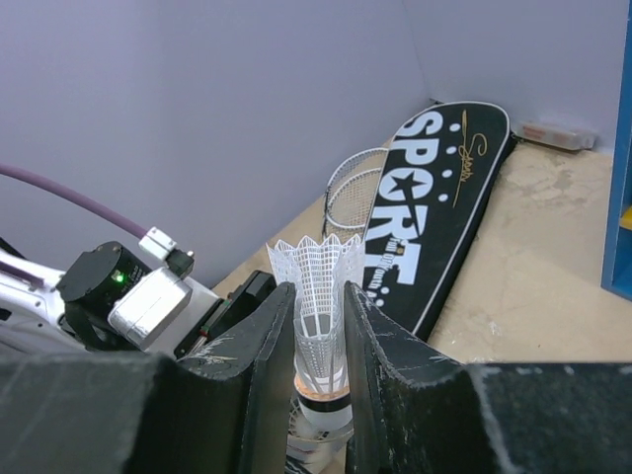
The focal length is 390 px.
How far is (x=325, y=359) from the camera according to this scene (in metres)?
0.152

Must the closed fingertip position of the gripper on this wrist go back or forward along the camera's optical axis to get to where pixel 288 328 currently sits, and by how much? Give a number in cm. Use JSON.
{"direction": "back", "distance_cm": 3.0}

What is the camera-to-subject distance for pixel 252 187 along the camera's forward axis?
0.821 metres

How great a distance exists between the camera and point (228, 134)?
2.458 ft

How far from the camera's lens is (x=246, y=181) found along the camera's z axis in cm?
80.9

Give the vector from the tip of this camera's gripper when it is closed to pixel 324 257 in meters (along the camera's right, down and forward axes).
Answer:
(0.002, -0.012, 0.009)

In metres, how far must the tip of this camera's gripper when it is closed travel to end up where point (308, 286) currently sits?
0.007

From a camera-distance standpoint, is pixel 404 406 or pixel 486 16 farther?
pixel 486 16

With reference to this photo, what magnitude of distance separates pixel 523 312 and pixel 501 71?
1.551 feet

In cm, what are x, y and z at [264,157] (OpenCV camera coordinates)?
(-12.4, -17.8, 80.8)

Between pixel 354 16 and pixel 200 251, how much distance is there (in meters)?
0.578

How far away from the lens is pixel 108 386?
3.2cm

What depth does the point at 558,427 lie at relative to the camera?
0.099 feet

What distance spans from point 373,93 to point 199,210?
467mm

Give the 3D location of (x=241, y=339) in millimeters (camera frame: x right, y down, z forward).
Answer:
(-19, 22, 89)

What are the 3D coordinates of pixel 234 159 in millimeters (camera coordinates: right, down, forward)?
(-178, -167, 776)

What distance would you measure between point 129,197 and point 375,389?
0.741 m

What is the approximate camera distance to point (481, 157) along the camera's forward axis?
0.712 metres

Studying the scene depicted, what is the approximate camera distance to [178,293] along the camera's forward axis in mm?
225

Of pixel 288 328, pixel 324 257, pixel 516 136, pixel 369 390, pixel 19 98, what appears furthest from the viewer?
pixel 516 136

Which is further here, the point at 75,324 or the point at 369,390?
the point at 75,324

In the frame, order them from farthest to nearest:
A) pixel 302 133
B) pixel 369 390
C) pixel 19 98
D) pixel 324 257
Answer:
pixel 302 133
pixel 19 98
pixel 324 257
pixel 369 390

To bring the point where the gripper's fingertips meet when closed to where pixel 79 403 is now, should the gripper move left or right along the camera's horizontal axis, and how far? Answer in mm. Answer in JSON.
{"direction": "left", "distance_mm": 19}

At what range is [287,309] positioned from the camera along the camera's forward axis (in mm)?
116

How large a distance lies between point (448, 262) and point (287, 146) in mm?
422

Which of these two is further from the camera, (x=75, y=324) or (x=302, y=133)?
(x=302, y=133)

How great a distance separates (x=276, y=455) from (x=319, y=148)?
81.9cm
